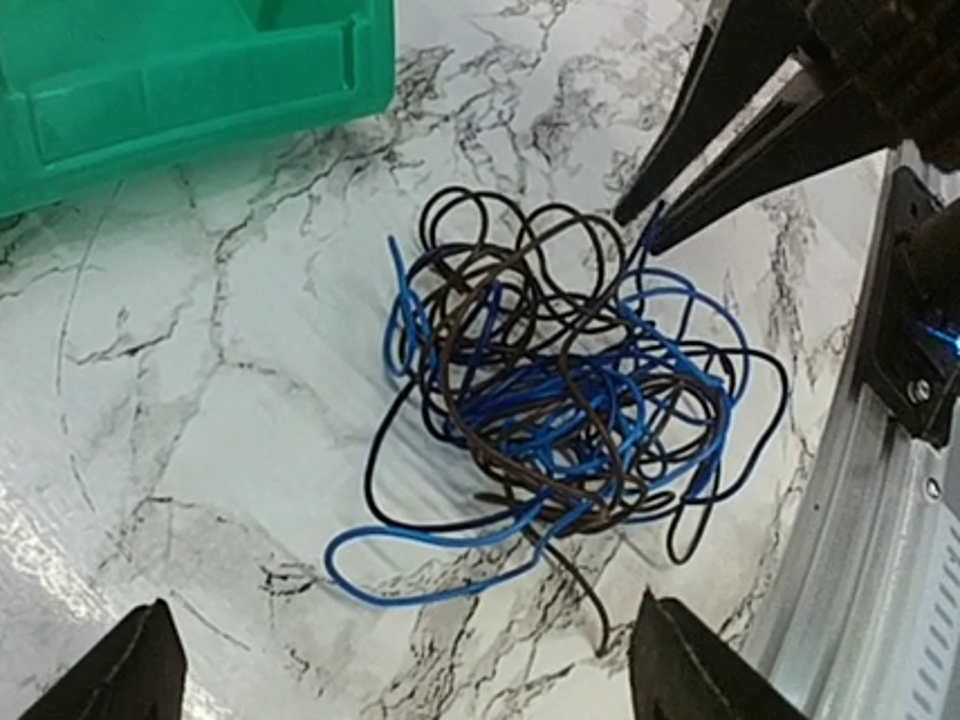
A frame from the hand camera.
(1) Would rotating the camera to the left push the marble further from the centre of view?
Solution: no
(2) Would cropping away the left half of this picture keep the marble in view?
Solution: no
